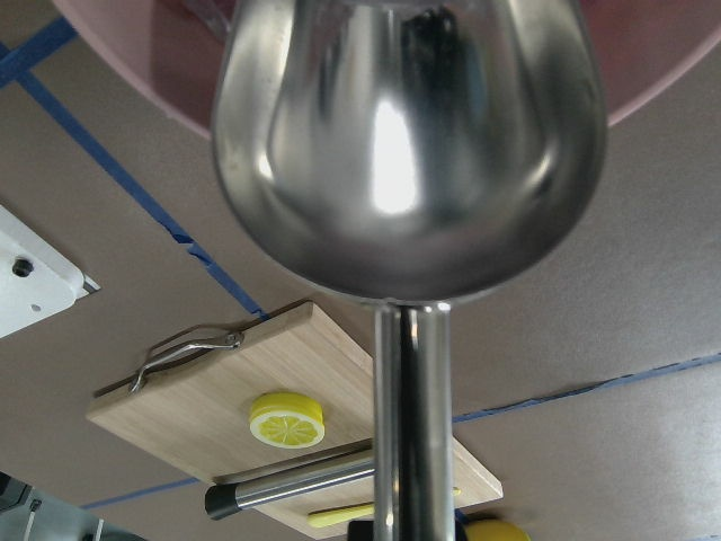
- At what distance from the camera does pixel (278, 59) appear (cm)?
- roughly 11.5 centimeters
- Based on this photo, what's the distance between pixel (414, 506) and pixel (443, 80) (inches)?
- roughly 3.3 inches
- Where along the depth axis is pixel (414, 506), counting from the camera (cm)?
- roughly 9.9 centimeters
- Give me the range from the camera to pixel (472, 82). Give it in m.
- roughly 0.107 meters
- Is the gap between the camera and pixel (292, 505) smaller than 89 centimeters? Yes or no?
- yes
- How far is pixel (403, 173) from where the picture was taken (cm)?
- roughly 11.2 centimeters
